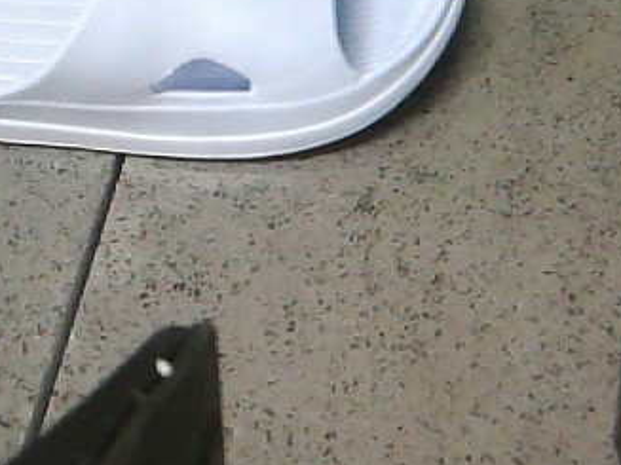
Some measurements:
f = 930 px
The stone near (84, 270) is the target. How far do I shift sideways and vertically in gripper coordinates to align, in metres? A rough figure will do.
Move the gripper 0.10m to the left and 0.07m down.

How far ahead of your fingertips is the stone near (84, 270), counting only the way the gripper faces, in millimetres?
Around 161mm to go.

